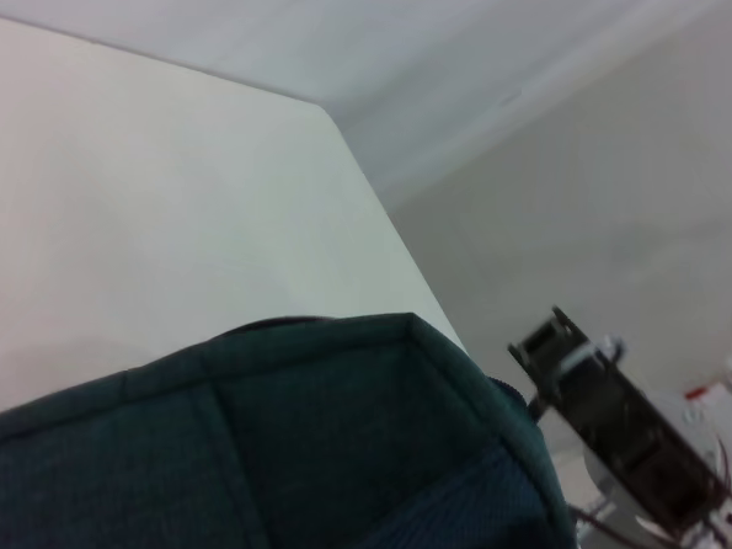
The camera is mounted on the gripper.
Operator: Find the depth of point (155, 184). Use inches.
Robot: 19.4 inches.
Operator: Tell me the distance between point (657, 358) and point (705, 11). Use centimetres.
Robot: 66.3 centimetres.
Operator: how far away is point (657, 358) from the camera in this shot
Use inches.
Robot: 60.3 inches.
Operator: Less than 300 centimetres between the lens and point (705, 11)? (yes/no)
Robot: Yes.
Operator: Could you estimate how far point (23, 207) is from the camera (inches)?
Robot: 15.0 inches.
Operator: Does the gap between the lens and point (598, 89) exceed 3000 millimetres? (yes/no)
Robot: No.
